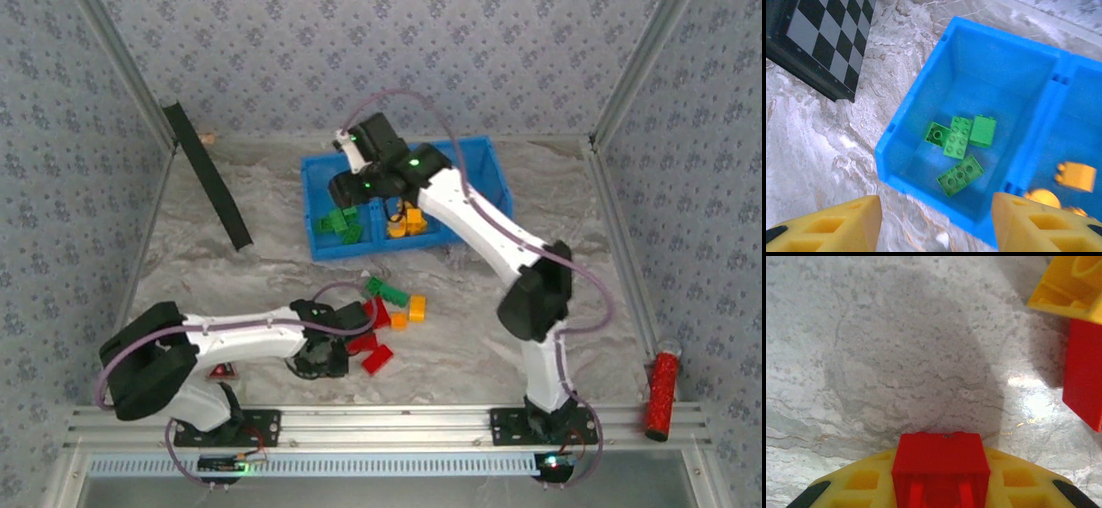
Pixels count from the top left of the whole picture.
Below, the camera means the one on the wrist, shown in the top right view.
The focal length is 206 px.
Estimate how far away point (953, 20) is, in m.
0.28
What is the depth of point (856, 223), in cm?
6.7
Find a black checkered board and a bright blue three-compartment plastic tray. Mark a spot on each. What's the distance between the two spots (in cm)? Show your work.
Black checkered board: at (823, 42), depth ≈ 29.8 cm
Bright blue three-compartment plastic tray: at (996, 63), depth ≈ 30.6 cm
Offset in the image plane ≈ 25.7 cm
Depth offset = 30.6 - 29.8 = 0.8 cm
Straight-line distance = sqrt(offset in the image plane^2 + depth offset^2) = sqrt(25.7^2 + 0.8^2) = 25.7 cm
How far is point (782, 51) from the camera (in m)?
0.24
